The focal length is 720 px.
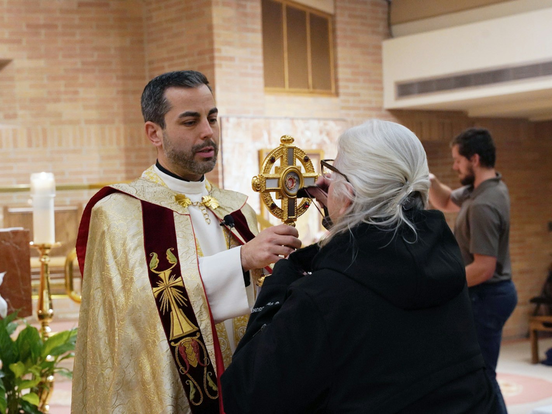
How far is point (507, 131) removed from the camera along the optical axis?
932cm

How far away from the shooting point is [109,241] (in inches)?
86.3

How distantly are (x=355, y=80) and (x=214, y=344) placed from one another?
20.0 feet

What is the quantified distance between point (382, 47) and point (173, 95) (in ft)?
20.2

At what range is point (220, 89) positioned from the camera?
681cm

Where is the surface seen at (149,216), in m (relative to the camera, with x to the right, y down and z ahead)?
(-0.40, 0.03, 2.26)

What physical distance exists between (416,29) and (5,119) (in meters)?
4.50

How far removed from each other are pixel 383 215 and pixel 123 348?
933 millimetres

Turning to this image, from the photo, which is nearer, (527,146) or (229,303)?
(229,303)

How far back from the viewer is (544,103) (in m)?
8.02

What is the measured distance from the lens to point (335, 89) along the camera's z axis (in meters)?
7.84

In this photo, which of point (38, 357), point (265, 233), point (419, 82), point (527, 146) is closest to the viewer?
point (265, 233)

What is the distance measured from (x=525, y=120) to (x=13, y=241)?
25.1 ft

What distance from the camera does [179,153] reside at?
229cm

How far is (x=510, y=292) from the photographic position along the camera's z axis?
13.6 feet

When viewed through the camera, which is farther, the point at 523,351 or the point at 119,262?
the point at 523,351

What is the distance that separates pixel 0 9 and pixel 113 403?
6002 mm

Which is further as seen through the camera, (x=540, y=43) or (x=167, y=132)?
(x=540, y=43)

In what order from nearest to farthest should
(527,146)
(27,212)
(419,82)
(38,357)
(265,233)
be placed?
(265,233)
(38,357)
(27,212)
(419,82)
(527,146)

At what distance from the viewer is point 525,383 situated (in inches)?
275

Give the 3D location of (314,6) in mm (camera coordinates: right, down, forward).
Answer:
(406, -2099, 7572)

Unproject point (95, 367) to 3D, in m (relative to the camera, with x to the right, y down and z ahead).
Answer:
(-0.54, 0.48, 2.17)

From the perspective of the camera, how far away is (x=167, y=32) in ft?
23.8
